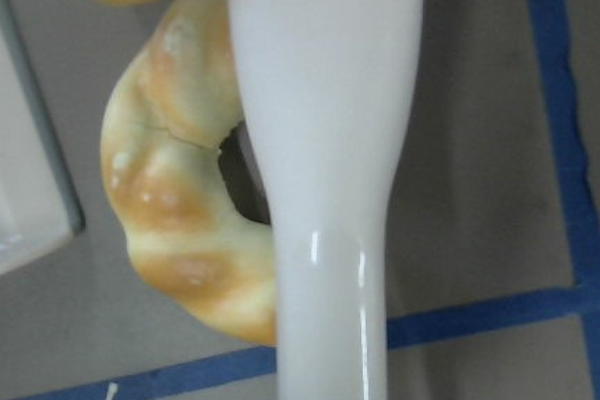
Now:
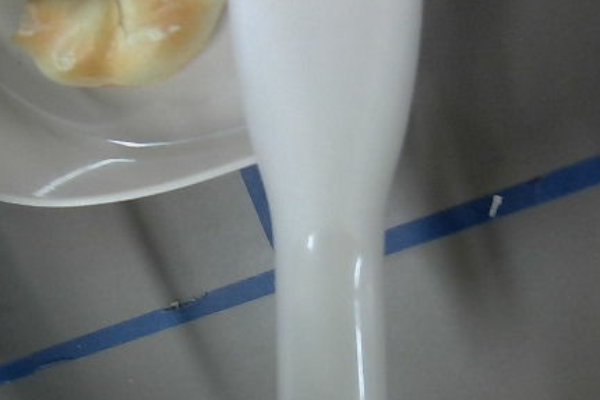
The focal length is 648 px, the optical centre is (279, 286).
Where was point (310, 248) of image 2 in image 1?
moved
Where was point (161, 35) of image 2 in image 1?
moved
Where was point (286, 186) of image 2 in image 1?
moved
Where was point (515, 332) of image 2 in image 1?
out of view
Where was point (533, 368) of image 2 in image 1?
out of view
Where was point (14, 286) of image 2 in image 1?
out of view
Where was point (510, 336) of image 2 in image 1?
out of view
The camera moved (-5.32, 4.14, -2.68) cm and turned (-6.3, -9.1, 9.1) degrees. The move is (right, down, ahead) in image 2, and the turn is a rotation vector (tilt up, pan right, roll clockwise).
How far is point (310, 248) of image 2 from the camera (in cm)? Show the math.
Match in image 1: it moved, so can't triangulate
Estimated depth ≈ 13.3 cm
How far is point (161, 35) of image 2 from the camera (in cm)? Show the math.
Match in image 1: it moved, so can't triangulate
Estimated depth ≈ 22.6 cm
